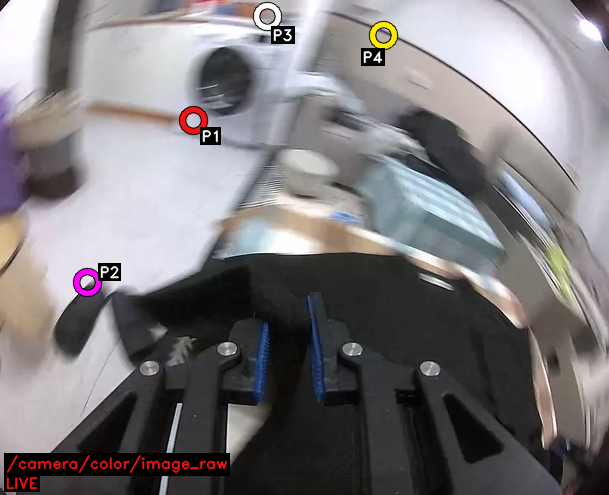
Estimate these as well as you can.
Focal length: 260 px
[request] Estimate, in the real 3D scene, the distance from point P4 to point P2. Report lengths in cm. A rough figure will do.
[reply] ~284 cm
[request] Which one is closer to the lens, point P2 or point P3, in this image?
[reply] point P2
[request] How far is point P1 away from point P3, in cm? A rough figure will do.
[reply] ~113 cm
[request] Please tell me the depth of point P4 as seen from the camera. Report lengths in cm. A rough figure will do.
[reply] ~167 cm
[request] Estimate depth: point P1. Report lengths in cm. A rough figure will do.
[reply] ~192 cm
